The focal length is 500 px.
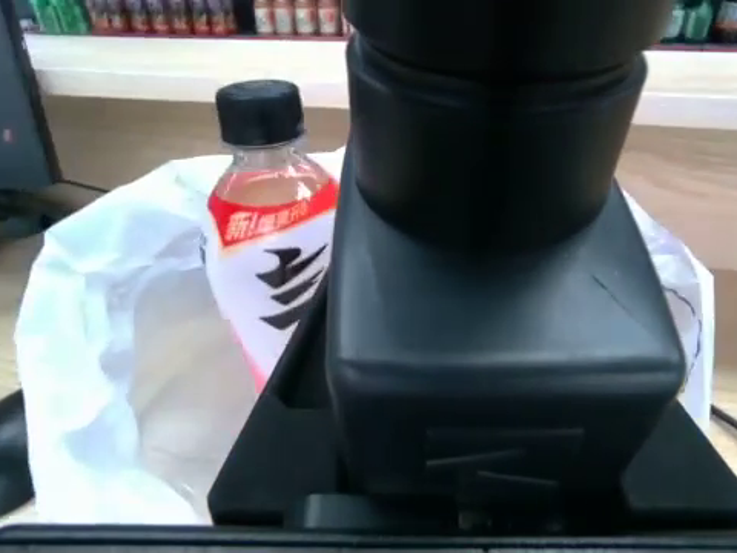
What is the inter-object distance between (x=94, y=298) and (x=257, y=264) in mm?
119

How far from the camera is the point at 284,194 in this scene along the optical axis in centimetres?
16.4

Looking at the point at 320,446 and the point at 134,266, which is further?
the point at 134,266

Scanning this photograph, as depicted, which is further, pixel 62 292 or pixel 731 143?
pixel 731 143

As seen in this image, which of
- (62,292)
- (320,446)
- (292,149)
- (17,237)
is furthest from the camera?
(17,237)

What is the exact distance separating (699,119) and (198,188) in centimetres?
27.4

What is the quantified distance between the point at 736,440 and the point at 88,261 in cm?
35.9

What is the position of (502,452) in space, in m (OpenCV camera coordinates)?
(0.016, 0.021, 0.059)

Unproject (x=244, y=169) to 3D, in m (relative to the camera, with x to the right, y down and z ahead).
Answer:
(-0.039, -0.034, 0.164)

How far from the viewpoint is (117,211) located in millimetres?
250

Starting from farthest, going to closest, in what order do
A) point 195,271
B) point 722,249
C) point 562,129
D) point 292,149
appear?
point 722,249 → point 195,271 → point 292,149 → point 562,129

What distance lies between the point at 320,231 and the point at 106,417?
12.9cm

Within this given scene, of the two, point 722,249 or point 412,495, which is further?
point 722,249

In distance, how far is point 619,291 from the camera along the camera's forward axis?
0.184 feet

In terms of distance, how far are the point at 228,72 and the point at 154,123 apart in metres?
0.172

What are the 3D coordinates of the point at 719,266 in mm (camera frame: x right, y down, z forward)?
(304, -9, 410)

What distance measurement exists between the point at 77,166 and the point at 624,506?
0.571 metres

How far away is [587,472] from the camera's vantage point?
2.42 inches

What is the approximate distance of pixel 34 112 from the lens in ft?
1.192

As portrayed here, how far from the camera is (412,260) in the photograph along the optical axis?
0.197 ft

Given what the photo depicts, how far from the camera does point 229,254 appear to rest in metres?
0.163

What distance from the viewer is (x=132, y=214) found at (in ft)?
0.833

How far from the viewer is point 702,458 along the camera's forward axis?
0.067 meters
